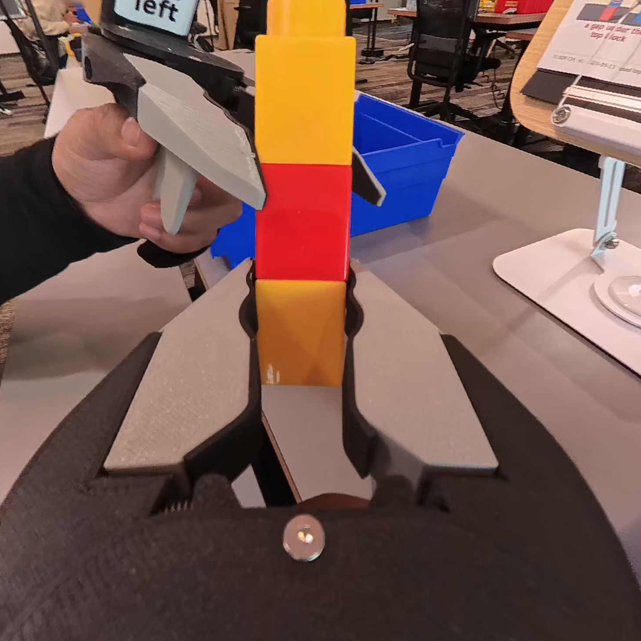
Operator: Would you say the spot at <516, 230> lies more than 30cm from where the camera is? Write 1 for yes and 0 for no.
Robot: 1
Operator: Would you say the spot at <307, 287> lies more than 6cm from where the camera is? Write 1 for yes and 0 for no.
Robot: 1
Operator: Would you say the spot at <120, 416> lies more than 5cm from where the camera is? Write 1 for yes and 0 for no.
Robot: 1
Operator: Would you say the spot at <626, 231> lies more than 84cm from where the camera is? Write 1 for yes and 0 for no.
Robot: 0
Operator: Would you say the spot at <554, 151> lies more than 100cm from where the camera is? Write 1 for yes and 0 for no.
Robot: 1
Operator: Would you say the spot at <238, 340> lies more than 20cm from where the camera is? Write 1 for yes and 0 for no.
Robot: 0
Operator: Find the distance between the spot at <37, 373> and the camera. Answer in cm. Leave out the unit.
Robot: 27.8
Operator: Checking: how far is the spot at <554, 151> from the spot at <626, 231>, in cm? Leave out the unit.
Robot: 244.9
